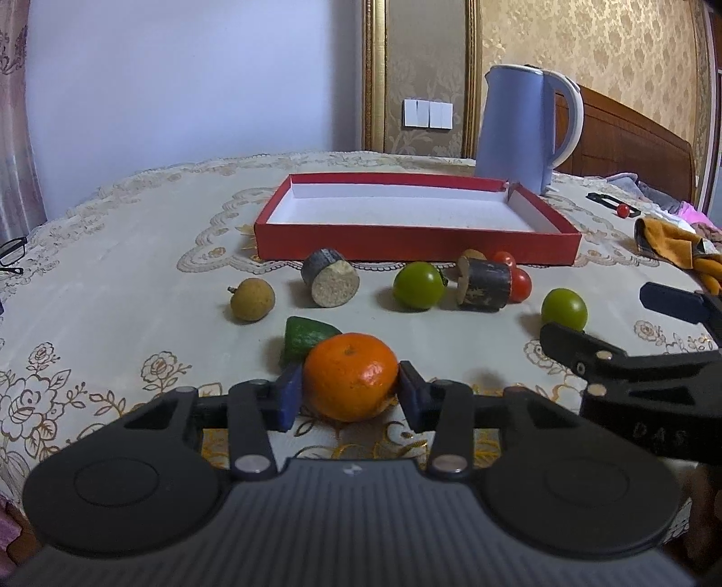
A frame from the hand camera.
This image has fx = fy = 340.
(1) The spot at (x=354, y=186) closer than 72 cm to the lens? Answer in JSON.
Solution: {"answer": true}
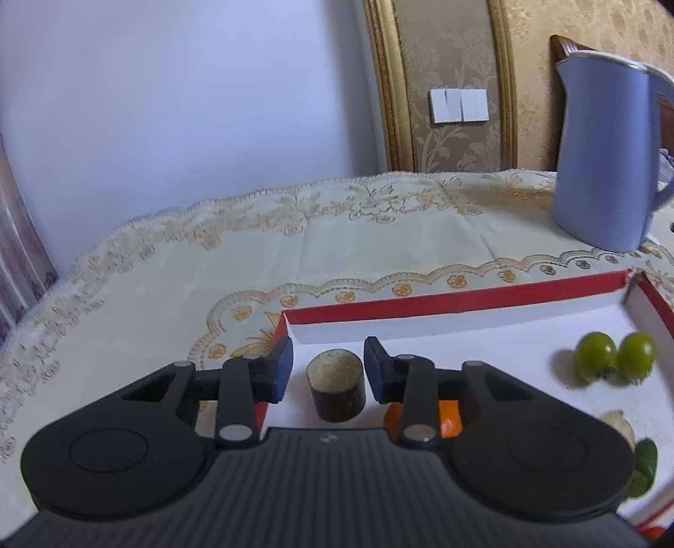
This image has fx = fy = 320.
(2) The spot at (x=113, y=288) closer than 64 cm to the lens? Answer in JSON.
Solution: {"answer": true}
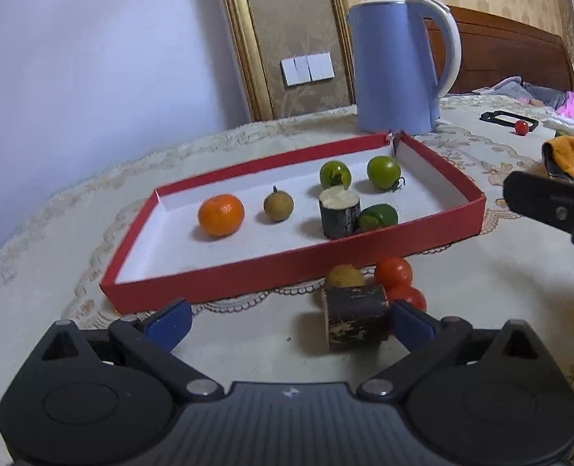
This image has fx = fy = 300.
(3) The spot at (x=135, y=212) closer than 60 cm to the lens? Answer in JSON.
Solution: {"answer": true}
